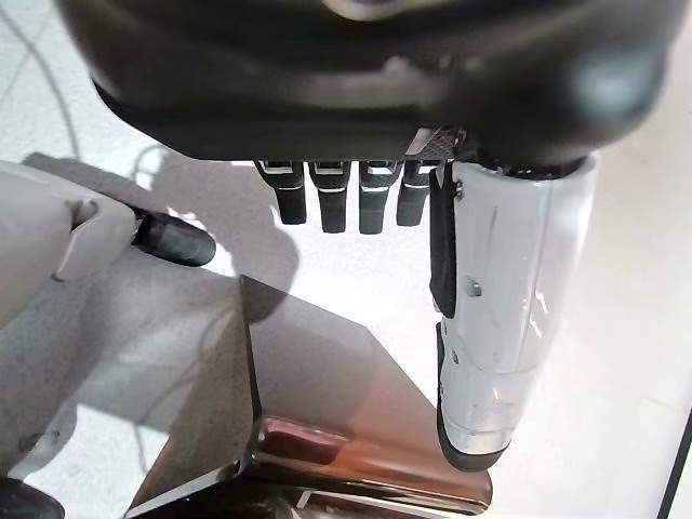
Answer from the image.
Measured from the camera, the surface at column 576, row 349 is 1073mm away.
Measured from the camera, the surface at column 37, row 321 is 513mm away.
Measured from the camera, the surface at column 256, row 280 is 645mm away.
